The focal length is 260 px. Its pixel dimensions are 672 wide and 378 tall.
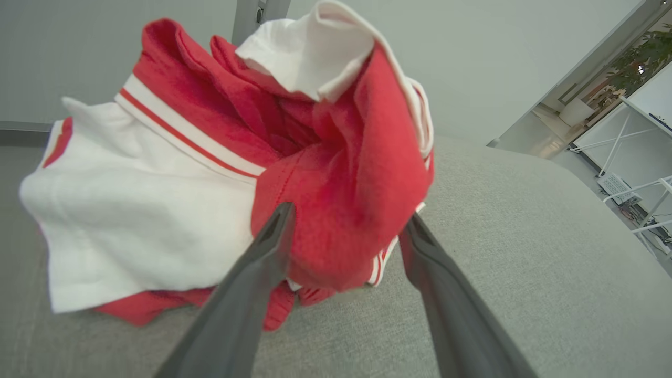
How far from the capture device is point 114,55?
1.328 feet

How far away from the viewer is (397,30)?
0.531 metres

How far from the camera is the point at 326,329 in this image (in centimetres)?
14.5

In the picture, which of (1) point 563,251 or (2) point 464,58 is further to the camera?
(2) point 464,58

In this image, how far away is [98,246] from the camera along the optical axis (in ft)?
0.375

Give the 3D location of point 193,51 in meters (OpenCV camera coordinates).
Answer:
(-0.077, -0.074, 0.137)

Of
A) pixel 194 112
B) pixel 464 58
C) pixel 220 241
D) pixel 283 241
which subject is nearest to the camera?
pixel 283 241

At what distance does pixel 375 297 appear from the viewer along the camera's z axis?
6.62 inches

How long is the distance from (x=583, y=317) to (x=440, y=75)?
592mm

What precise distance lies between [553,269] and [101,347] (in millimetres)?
389

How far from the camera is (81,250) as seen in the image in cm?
11.3

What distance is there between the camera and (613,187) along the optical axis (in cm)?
234.4

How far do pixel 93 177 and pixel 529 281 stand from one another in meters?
0.347

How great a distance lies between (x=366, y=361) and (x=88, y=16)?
0.560 metres

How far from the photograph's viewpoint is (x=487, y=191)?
1.138 ft

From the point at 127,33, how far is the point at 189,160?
420 millimetres

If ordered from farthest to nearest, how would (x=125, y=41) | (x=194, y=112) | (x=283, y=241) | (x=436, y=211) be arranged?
(x=125, y=41) > (x=436, y=211) > (x=194, y=112) > (x=283, y=241)

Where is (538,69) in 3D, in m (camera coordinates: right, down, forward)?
(0.626, -0.366, 0.768)

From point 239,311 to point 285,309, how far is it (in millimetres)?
66

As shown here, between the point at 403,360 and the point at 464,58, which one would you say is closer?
the point at 403,360

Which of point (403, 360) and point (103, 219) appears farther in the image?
point (403, 360)

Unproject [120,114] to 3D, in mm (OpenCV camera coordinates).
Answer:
(-116, -40, 134)

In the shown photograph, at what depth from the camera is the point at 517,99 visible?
853mm
